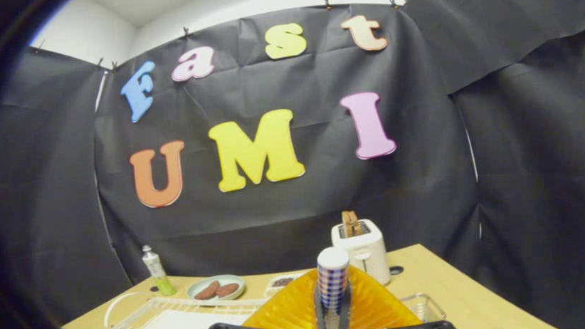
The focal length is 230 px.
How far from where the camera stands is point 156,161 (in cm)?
91.3

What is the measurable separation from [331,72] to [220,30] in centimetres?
69.1

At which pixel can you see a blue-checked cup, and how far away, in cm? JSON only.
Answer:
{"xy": [332, 278], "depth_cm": 8.5}

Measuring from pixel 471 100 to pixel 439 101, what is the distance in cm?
15.4

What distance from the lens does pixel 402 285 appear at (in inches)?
17.10

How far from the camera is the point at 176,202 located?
34.79 inches

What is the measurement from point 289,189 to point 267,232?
21.1 cm

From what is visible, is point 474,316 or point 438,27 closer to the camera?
point 474,316

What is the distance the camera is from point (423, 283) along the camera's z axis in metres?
0.412

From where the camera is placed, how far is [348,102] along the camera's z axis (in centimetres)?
89.6

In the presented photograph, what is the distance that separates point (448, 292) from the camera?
33.3cm

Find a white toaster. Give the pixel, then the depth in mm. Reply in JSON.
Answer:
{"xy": [363, 248], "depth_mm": 479}

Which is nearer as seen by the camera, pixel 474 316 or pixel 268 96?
pixel 474 316

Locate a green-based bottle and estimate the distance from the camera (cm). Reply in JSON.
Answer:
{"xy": [156, 272], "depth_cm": 57.3}

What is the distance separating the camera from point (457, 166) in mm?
784

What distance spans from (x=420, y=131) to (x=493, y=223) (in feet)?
1.864

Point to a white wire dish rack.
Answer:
(170, 325)

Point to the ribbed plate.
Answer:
(370,303)

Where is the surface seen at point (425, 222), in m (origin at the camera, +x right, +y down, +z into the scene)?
(0.538, 0.273, 0.800)

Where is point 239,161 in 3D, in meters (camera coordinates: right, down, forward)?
(-0.213, -0.016, 0.902)

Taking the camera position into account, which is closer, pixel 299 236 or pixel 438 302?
pixel 438 302

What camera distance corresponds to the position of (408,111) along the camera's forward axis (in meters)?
0.877
